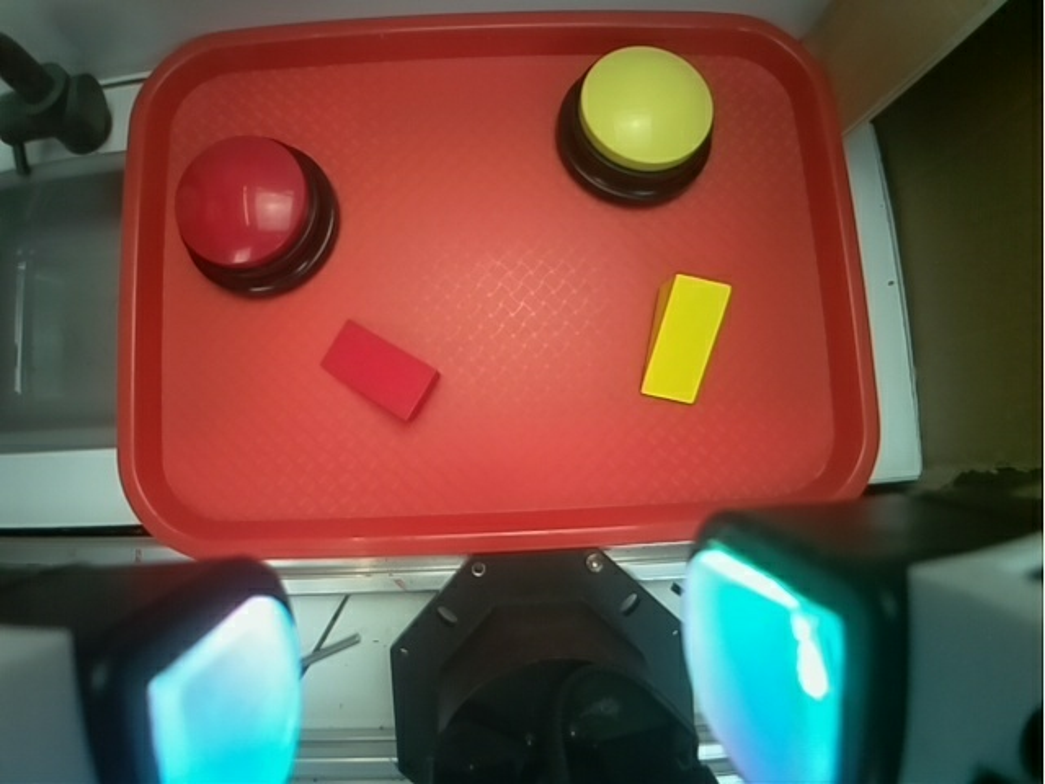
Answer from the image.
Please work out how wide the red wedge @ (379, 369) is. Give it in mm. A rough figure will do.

Roughly 34 mm

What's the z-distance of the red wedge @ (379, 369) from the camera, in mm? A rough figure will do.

Roughly 312 mm

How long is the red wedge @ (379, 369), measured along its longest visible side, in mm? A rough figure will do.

Roughly 65 mm

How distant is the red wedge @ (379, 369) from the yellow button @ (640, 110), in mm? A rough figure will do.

Roughly 214 mm

